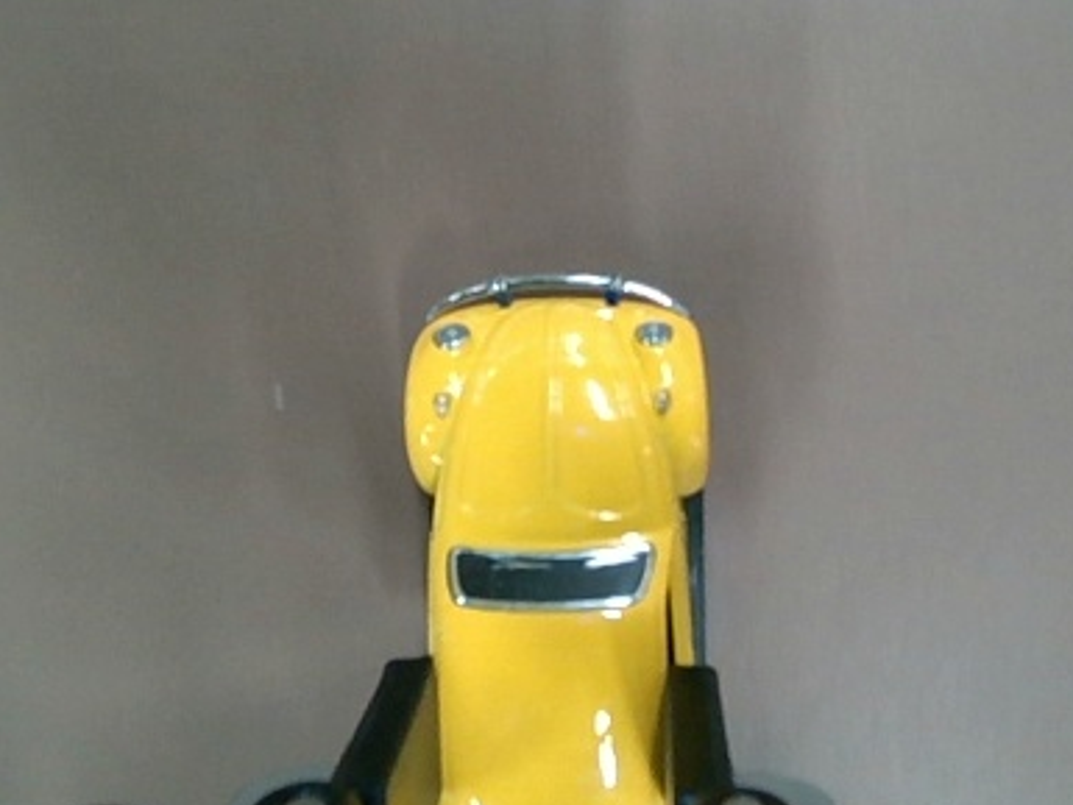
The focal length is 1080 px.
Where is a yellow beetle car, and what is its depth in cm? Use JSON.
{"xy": [556, 388], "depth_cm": 14.8}
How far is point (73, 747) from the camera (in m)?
0.190
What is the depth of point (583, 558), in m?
0.149
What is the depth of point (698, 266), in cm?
17.6
